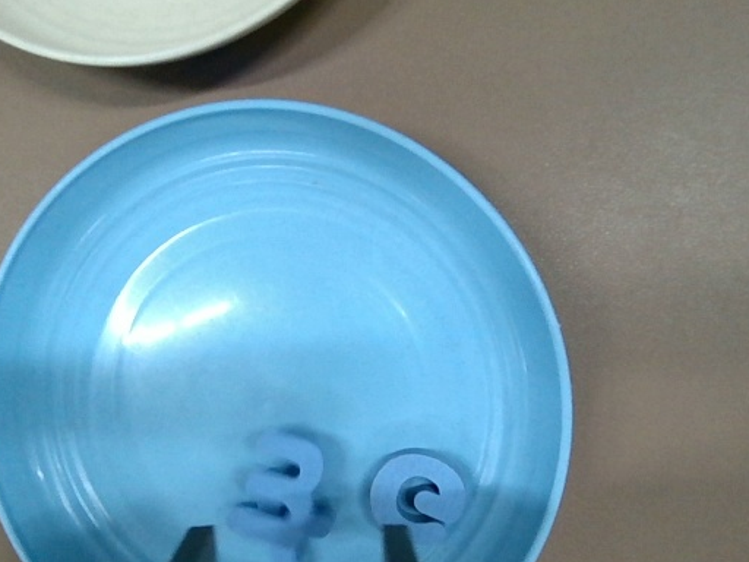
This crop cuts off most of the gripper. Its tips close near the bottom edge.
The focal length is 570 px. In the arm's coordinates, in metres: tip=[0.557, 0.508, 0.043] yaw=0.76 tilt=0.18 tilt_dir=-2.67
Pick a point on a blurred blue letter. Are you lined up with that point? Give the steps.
Blurred blue letter: pixel (281, 498)
Going straight down, the gripper lands at: (322, 506)
Error right in the image ≈ -0.014 m
Error up in the image ≈ 0.004 m
Image right, in the arm's axes = (cos(yaw), sin(yaw)) = (cos(0.76), sin(0.76)) = (0.725, 0.689)
Image up, in the arm's axes = (-sin(yaw), cos(yaw)) = (-0.689, 0.725)
Move = error right * image right + error up * image up = -0.014 * (0.725, 0.689) + 0.004 * (-0.689, 0.725) = (-0.013, -0.007) m
Target = tip + move = (0.557, 0.508) + (-0.013, -0.007) = (0.544, 0.501) m
Length of the move = sqrt((-0.013)^2 + (-0.007)^2) = 0.015 m
Lined up (within 0.02 m)? 0.015 < 0.02, so yes
